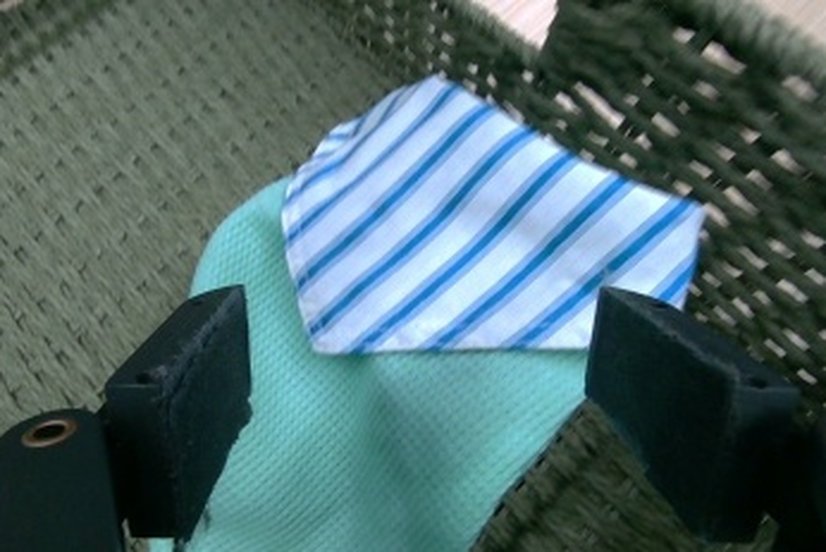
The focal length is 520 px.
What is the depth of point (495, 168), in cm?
13.9
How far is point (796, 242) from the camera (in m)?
0.13
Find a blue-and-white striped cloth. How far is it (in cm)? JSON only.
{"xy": [478, 247], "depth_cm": 14.2}
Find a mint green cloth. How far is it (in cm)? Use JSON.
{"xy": [383, 467], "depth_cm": 14.9}
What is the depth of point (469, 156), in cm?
14.3
